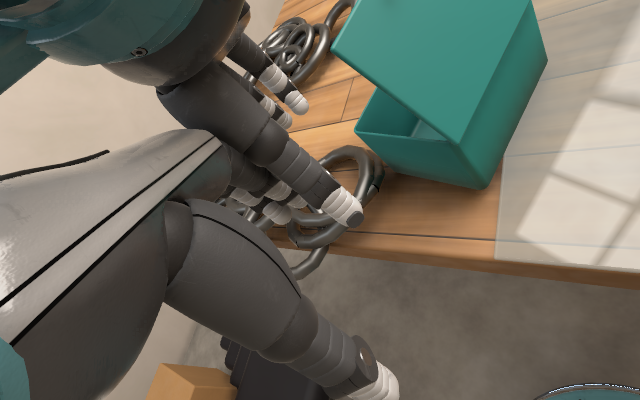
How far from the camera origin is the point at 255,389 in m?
1.245

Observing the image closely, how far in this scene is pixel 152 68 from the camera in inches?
3.90

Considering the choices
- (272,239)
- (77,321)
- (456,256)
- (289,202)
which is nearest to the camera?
(77,321)

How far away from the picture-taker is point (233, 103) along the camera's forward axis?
0.441 ft

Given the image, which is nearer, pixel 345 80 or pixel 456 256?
pixel 456 256

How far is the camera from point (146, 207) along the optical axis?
0.072 metres

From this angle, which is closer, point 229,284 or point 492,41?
point 229,284

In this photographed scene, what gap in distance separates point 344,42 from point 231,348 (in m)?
1.513

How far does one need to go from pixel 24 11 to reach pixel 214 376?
5.255 feet

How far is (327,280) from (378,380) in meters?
1.321

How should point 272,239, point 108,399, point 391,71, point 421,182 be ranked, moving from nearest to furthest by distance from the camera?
point 391,71 < point 421,182 < point 272,239 < point 108,399

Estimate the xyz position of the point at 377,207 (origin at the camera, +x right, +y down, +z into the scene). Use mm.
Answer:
(70, 9, 405)

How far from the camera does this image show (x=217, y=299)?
0.271 feet

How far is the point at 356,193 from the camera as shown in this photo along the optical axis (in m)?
0.376

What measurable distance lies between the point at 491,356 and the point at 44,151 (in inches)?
69.23

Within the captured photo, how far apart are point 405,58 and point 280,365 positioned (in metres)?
1.233

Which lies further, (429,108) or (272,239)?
(272,239)

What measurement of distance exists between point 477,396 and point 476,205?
0.857 meters

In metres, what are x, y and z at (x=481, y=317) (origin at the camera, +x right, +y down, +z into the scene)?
(0.491, 0.357, 1.008)

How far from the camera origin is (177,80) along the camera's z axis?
0.369 feet

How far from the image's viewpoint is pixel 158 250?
0.231ft

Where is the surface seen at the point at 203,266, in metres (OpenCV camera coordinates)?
(-0.028, 0.016, 0.080)

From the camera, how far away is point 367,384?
0.116 m
